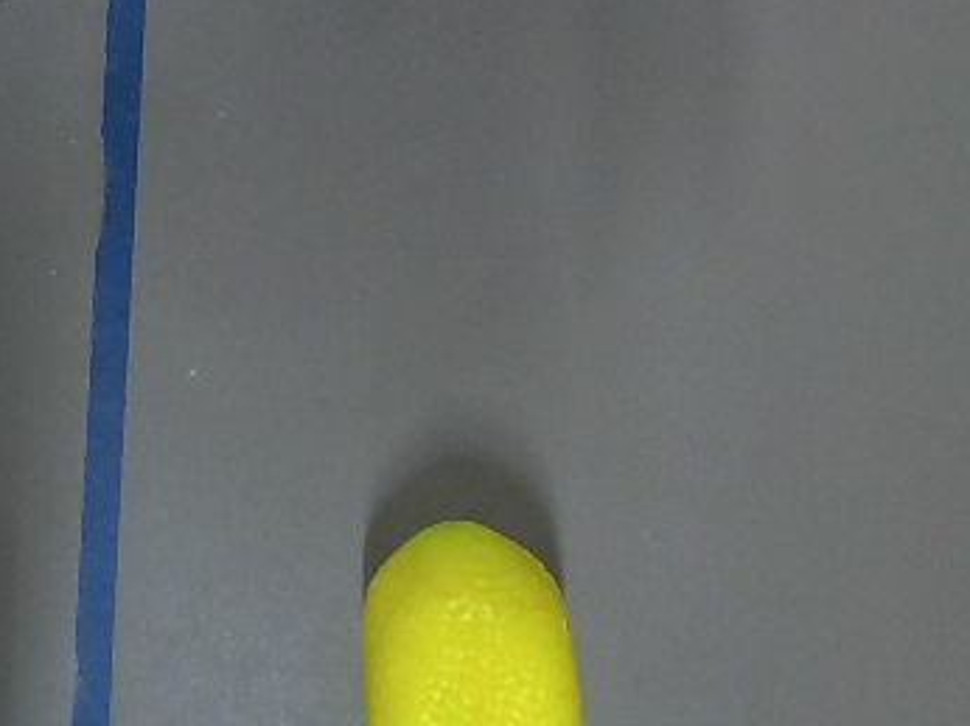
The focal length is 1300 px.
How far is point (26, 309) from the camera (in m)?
0.347
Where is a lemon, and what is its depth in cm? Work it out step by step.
Pixel: (475, 702)
Edges: (368, 702), (578, 702)
Span in the image = 578 − 368 = 210 px
Physical span ≈ 5.0 cm
Distance = focal length × physical span / span in the image = 1300 × 5.0 / 210 = 31.0 cm
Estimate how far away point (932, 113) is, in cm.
34.7
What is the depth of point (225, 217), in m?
0.347
